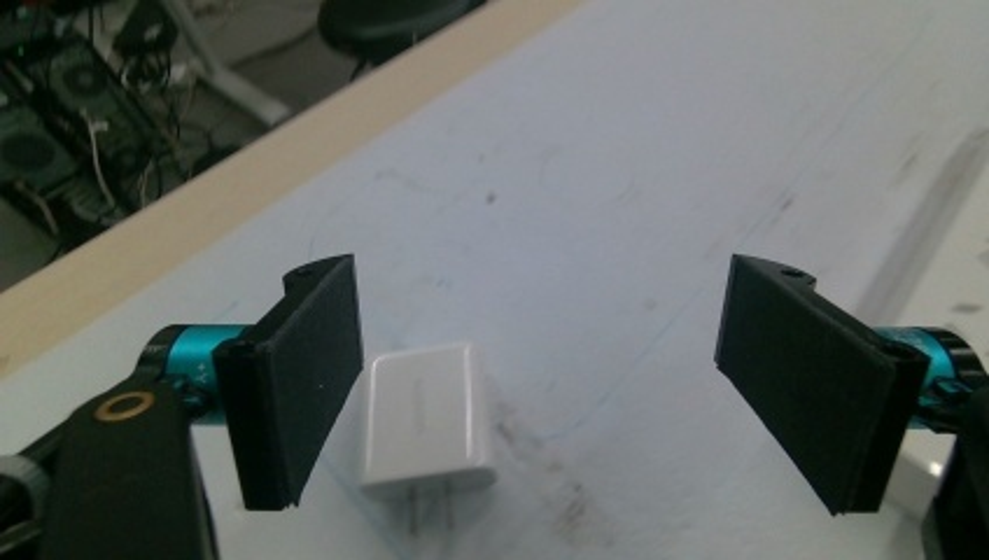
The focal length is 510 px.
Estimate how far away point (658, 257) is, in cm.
24.0
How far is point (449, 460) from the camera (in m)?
0.163
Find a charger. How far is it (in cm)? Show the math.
Location: (428, 425)
Endpoints: (411, 353), (431, 494)
Apparent size = √((431 − 411)² + (494 − 353)²) = 142 px
Physical size ≈ 5.0 cm
Distance from the camera = focal length × physical size ÷ apparent size = 510 × 5.0 ÷ 142 = 18.0 cm
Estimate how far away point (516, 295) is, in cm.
23.5
